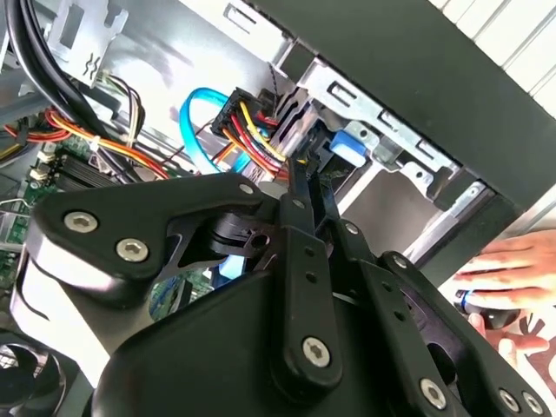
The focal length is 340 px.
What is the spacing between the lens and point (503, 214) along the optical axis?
15.9cm

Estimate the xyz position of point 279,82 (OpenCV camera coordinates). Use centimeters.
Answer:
(0.2, -10.3, 28.4)

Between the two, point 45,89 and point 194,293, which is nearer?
point 45,89

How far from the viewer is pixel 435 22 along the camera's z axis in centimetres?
12.1

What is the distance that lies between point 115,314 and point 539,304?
1.301 feet

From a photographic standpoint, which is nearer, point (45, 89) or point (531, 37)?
point (45, 89)

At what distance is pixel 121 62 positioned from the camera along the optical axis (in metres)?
0.284

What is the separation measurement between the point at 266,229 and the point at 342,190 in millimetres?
75

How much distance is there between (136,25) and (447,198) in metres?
0.262

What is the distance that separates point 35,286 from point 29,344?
0.366 m

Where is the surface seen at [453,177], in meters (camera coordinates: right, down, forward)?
(0.081, -0.013, 0.157)

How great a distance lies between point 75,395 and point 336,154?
36.4cm

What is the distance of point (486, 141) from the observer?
14.3 centimetres

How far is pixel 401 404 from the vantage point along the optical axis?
2.47 inches

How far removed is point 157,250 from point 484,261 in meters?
0.387

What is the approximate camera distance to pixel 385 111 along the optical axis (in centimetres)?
13.9

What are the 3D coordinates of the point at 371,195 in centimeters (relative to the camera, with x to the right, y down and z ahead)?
(7.6, -0.9, 27.8)

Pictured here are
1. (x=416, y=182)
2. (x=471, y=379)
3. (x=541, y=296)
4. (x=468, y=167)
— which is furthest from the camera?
(x=541, y=296)

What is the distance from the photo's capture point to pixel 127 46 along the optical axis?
0.279 metres

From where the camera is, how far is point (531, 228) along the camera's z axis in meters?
0.379

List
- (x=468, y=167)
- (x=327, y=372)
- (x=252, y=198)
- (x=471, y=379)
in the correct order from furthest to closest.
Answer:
(x=468, y=167)
(x=252, y=198)
(x=471, y=379)
(x=327, y=372)

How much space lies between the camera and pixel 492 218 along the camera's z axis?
16.0 centimetres

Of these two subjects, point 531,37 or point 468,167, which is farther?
point 531,37
